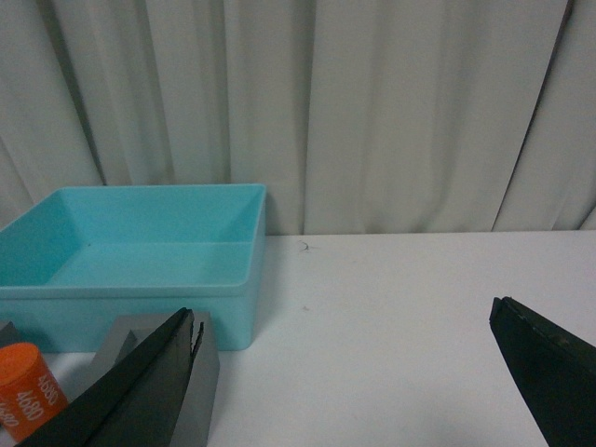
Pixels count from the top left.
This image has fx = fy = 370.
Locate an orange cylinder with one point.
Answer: 26,386
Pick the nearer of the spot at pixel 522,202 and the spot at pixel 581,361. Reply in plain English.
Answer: The nearer to the camera, of the spot at pixel 522,202 and the spot at pixel 581,361, is the spot at pixel 581,361.
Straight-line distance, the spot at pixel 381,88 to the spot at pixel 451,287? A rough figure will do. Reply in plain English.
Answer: The direct distance between the spot at pixel 381,88 and the spot at pixel 451,287 works out to 0.29 metres.
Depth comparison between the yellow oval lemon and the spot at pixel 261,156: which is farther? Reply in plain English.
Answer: I can't see the yellow oval lemon here.
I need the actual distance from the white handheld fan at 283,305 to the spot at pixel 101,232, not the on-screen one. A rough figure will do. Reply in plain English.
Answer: I don't see the white handheld fan anywhere in the frame.
